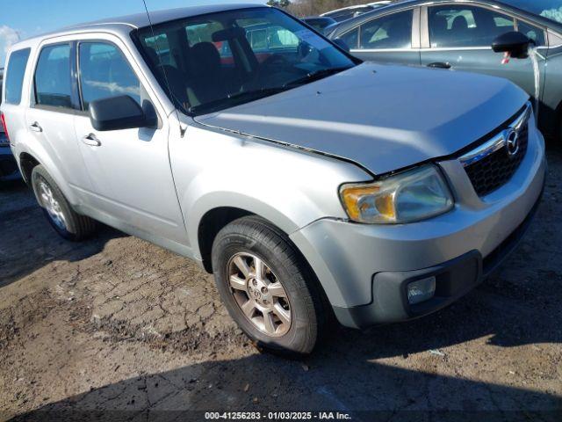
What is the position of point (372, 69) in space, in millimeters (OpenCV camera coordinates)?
(621, -953, 3346)

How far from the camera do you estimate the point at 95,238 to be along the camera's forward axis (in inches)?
187

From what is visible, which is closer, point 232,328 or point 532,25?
point 232,328

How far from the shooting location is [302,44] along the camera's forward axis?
3609mm

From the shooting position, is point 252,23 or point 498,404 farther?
point 252,23

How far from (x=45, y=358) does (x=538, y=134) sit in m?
3.32

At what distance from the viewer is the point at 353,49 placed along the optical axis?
5.93m

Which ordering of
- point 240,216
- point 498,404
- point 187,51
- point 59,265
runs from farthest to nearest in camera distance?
point 59,265, point 187,51, point 240,216, point 498,404

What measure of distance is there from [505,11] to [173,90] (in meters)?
3.71

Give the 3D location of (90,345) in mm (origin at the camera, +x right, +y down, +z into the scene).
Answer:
(-1201, 846, 3125)

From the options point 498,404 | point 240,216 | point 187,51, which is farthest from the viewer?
point 187,51

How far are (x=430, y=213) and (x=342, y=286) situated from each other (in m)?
0.48

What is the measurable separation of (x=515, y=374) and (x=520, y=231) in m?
0.71

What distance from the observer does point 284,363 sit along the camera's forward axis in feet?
8.82

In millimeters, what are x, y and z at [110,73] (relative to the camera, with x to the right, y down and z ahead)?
(-1135, -913, 3287)

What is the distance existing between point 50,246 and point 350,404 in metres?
3.58

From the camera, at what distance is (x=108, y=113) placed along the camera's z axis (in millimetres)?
2688

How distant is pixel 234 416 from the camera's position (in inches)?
93.7

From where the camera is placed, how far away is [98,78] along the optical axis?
343 centimetres

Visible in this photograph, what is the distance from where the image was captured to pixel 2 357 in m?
3.16

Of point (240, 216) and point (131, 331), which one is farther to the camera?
point (131, 331)

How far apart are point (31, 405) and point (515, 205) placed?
8.94 ft

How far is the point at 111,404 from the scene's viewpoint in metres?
2.59
